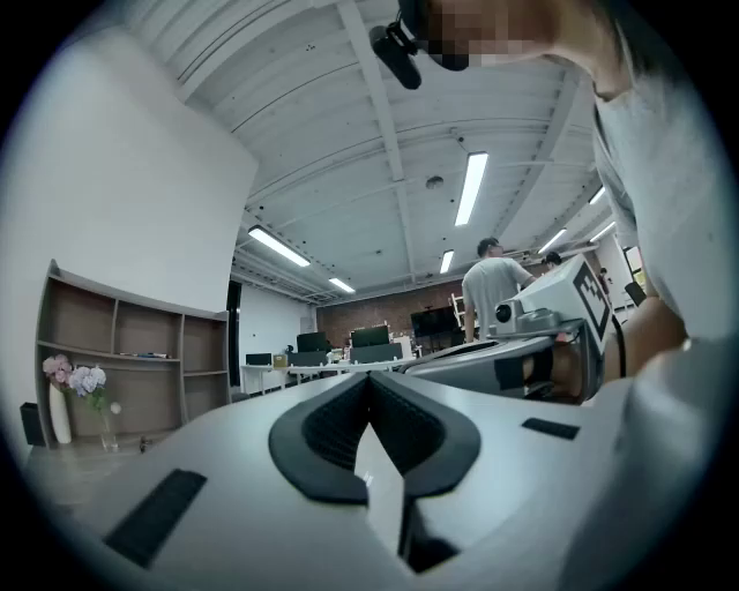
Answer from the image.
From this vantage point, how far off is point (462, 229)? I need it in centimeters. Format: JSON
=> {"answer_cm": 304.8}
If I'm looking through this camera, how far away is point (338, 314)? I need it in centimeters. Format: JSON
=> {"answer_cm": 496.5}
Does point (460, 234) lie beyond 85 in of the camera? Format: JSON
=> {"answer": true}
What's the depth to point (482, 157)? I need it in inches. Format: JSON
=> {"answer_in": 46.8}
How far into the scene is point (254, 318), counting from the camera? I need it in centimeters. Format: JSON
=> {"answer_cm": 373.1}
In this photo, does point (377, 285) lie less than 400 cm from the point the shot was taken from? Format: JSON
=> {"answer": false}
